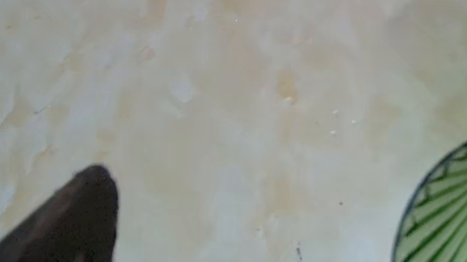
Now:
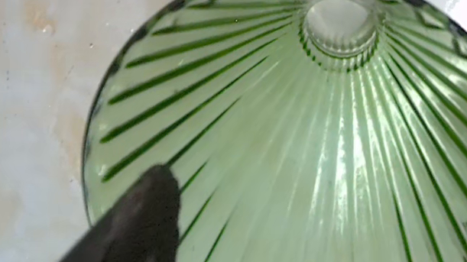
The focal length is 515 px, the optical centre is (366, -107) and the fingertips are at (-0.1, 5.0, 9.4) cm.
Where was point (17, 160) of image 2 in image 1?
[225, 195]
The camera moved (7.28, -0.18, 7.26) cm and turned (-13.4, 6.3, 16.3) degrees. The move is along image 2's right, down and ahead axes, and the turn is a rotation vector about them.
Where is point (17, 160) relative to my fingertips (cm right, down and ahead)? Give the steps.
Same point in image 1: (225, 195)
Lens distortion: small
Without the rotation = (225, 195) rotated by (13.4, -6.3, -16.3) degrees = (250, 89)
Disparity in x = 250 - 17 = 233 px
Pixels from centre = 250 - 366 = -116 px
Depth = (focal length × move right - pixels from centre × move ahead) / disparity = (515 × 7.28 - (-116) × 7.26) / 233 = (3749.2 - (-842.16)) / 233 = 4591.36 / 233 = 19.7 cm
Right of the camera ≈ -13.3 cm
Down from the camera ≈ 9.6 cm
From the fingertips = (right, down, depth) - fingertips = (-13.3, 9.6, 19.7) - (-0.1, 5.0, 9.4) = (-13.2, 4.6, 10.3) cm
Is that point where the fingertips would close? no
